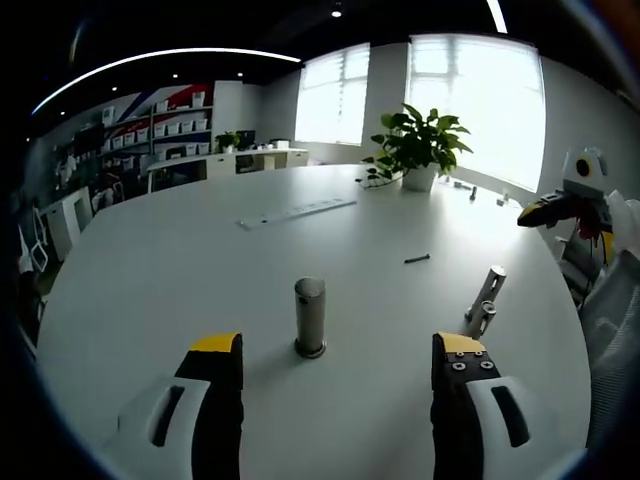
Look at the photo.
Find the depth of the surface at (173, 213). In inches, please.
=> About 15.2 in
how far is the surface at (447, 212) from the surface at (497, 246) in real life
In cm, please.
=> About 21.1 cm
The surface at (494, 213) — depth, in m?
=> About 0.668 m
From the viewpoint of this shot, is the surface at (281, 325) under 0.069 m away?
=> No
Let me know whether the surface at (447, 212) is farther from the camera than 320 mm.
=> Yes
